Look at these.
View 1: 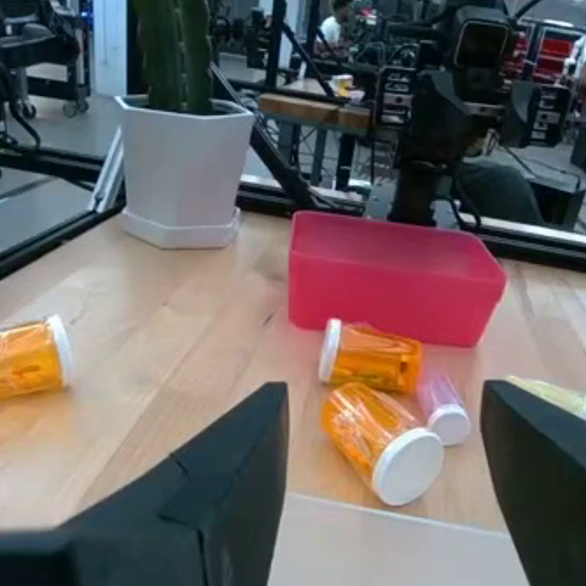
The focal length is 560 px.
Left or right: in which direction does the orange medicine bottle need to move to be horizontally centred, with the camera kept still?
left

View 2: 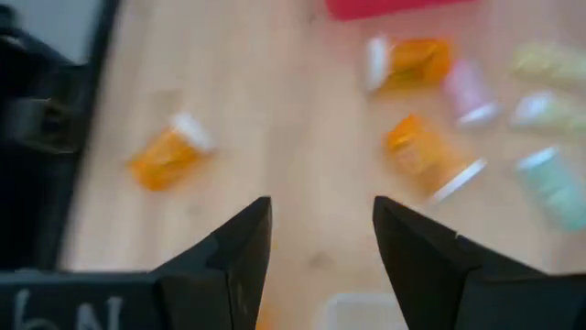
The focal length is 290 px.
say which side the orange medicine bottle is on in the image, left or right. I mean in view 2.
left

